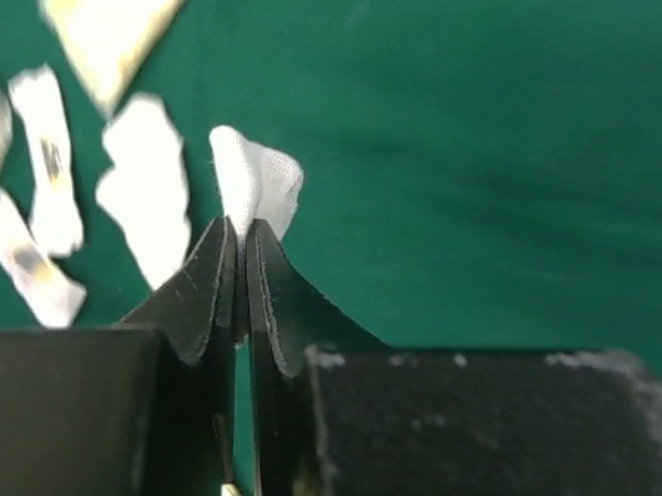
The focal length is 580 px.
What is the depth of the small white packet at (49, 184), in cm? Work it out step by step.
Actual span ≈ 12.0 cm
Edges: (32, 71), (61, 255)
Apparent span = √((61 − 32)² + (255 − 71)²) = 186 px
Distance from the camera = focal length × actual span ÷ apparent span = 580 × 12.0 ÷ 186 = 37.4 cm
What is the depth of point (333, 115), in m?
0.24
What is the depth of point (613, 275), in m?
0.18
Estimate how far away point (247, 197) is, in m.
0.14
